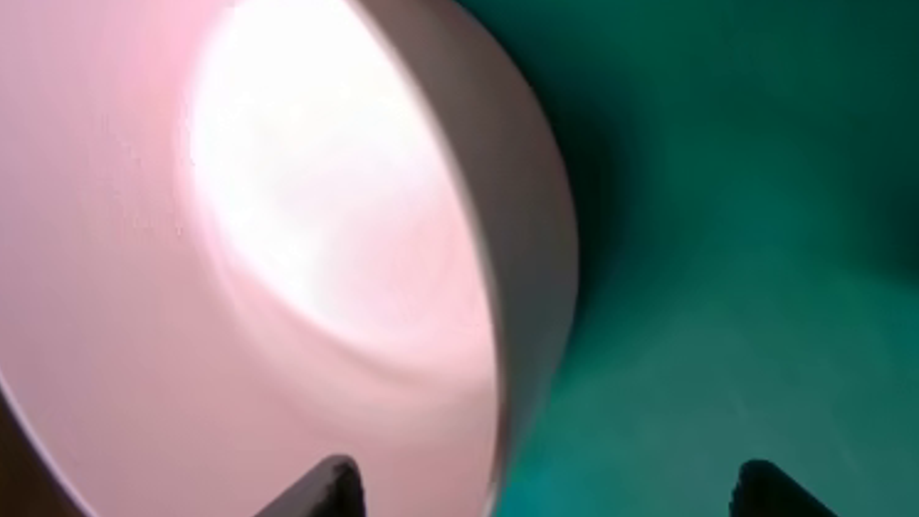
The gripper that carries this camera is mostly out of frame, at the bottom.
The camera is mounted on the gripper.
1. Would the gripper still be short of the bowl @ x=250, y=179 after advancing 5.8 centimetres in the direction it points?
yes
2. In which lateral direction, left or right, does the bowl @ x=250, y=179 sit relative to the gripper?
Pretty sure it's left.
